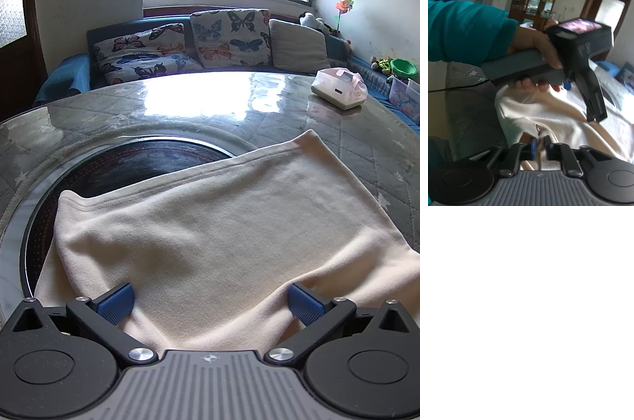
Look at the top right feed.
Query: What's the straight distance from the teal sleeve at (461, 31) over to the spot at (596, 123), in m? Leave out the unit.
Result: 0.285
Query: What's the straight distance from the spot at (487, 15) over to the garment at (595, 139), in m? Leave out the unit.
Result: 0.268
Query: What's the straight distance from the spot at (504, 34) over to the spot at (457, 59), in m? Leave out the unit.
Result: 0.076
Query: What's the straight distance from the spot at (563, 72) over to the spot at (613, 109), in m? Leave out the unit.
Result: 0.227
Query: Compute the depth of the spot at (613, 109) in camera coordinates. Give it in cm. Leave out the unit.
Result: 28.2
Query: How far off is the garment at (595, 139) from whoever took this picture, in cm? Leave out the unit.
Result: 19.1
